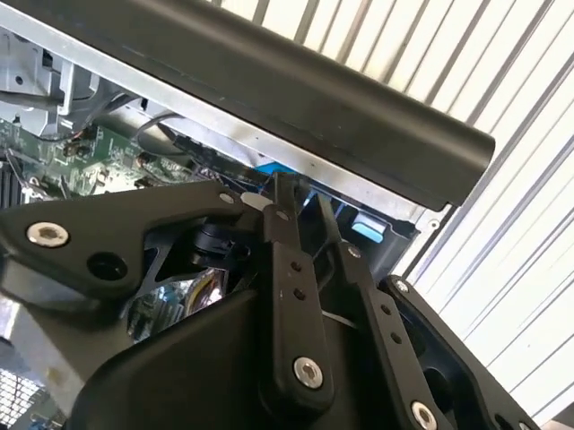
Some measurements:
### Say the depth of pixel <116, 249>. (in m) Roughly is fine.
0.07m

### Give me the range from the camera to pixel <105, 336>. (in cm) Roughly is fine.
7cm

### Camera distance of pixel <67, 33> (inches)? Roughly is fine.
7in

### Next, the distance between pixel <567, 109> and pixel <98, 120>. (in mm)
419mm

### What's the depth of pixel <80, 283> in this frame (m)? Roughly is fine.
0.06m

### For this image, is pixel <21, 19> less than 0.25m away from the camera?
yes

